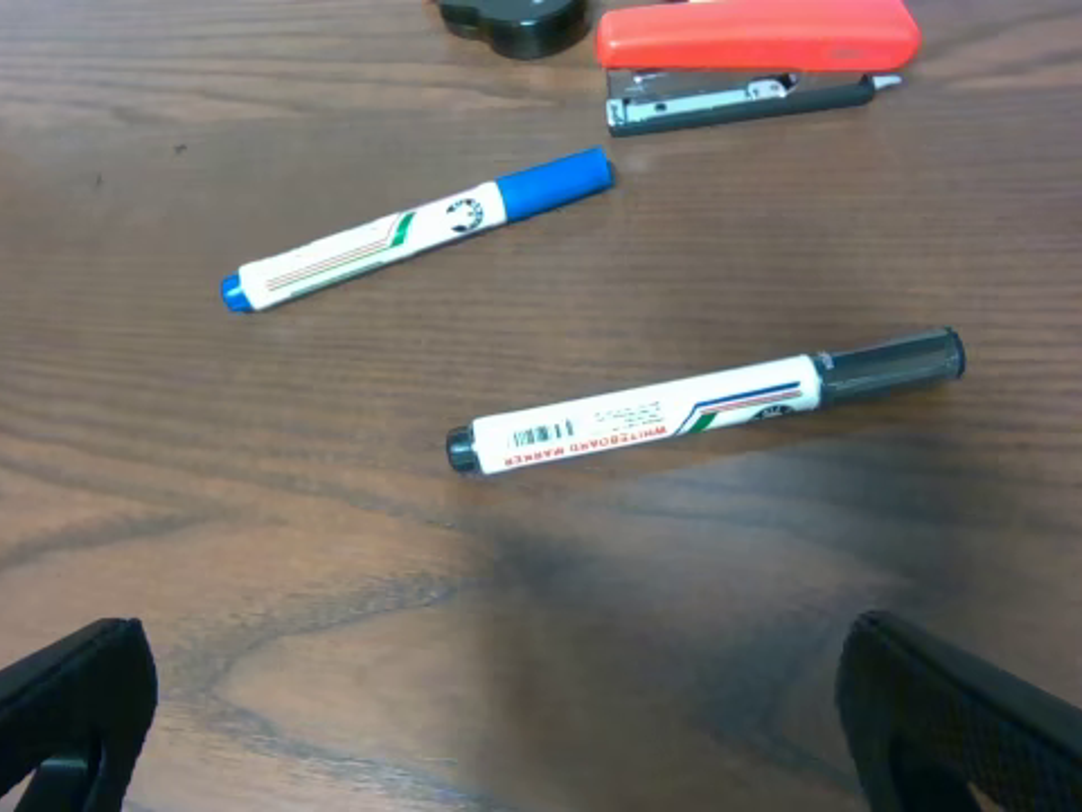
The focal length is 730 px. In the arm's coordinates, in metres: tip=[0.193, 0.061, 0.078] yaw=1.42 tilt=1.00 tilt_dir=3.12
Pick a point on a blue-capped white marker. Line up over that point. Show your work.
Blue-capped white marker: pixel (535, 190)
Going straight down, the gripper lands at: (560, 755)
Error right in the image ≈ 0.000 m
Error up in the image ≈ 0.171 m
Image right, in the arm's axes = (cos(yaw), sin(yaw)) = (cos(1.42), sin(1.42)) = (0.150, 0.989)
Image up, in the arm's axes = (-sin(yaw), cos(yaw)) = (-0.989, 0.150)
Move = error right × image right + error up × image up = 0.000 × (0.150, 0.989) + 0.171 × (-0.989, 0.150) = (-0.169, 0.026) m
New position = tip + move = (0.193, 0.061) + (-0.169, 0.026) = (0.024, 0.087) m
Distance to move = √((-0.169)² + 0.026²) = 0.171 m
Lined up before moving (within 0.02 m)? 0.171 ≥ 0.02, so no
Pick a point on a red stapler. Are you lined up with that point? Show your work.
Red stapler: pixel (726, 59)
Going straight down, the gripper lands at: (560, 755)
Error right in the image ≈ 0.067 m
Error up in the image ≈ 0.204 m
Image right, in the arm's axes = (cos(yaw), sin(yaw)) = (cos(1.42), sin(1.42)) = (0.150, 0.989)
Image up, in the arm's axes = (-sin(yaw), cos(yaw)) = (-0.989, 0.150)
Move = error right × image right + error up × image up = 0.067 × (0.150, 0.989) + 0.204 × (-0.989, 0.150) = (-0.192, 0.097) m
New position = tip + move = (0.193, 0.061) + (-0.192, 0.097) = (0.001, 0.158) m
Distance to move = √((-0.192)² + 0.097²) = 0.215 m
Lined up (within 0.02 m)? 0.215 ≥ 0.02, so no
